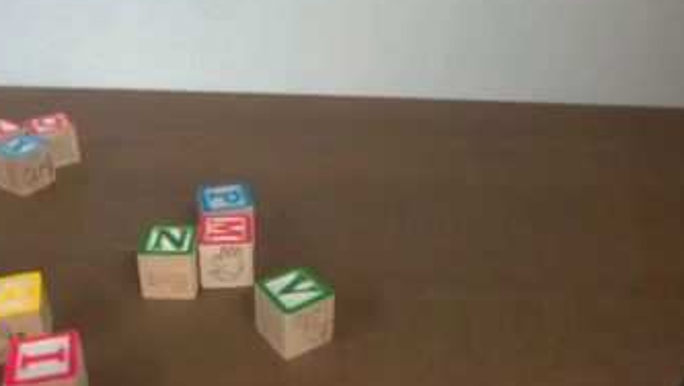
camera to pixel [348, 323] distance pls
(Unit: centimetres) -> 36.0
